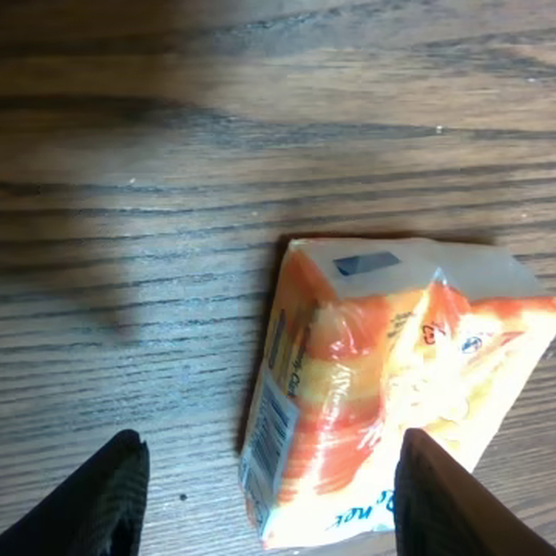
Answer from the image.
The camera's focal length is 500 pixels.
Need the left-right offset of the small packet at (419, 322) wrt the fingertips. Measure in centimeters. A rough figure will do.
right 3

